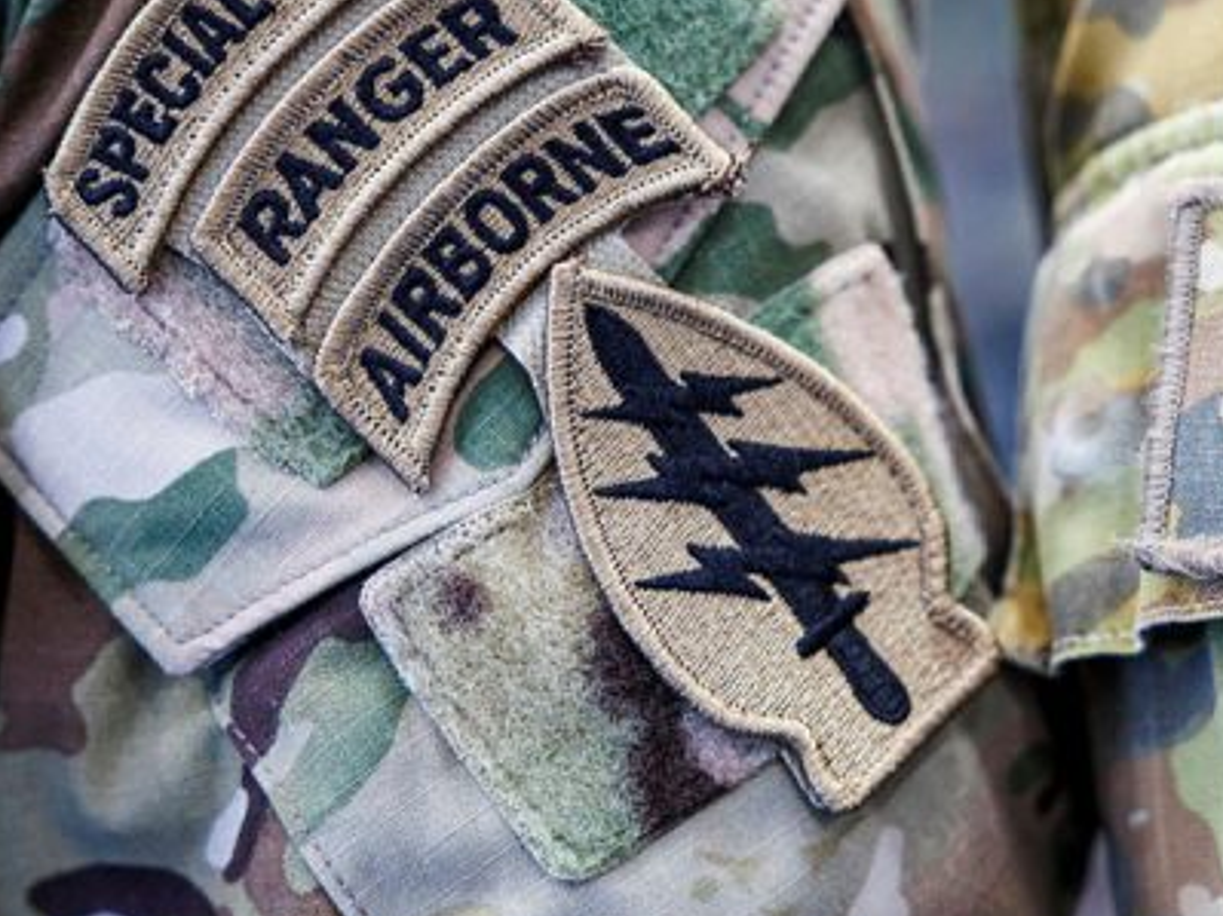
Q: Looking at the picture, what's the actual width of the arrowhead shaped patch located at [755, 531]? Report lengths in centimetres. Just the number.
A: 4.3
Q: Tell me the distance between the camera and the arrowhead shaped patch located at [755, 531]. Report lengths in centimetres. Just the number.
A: 43.8
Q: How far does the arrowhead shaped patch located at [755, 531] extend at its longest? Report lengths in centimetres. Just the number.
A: 7.8
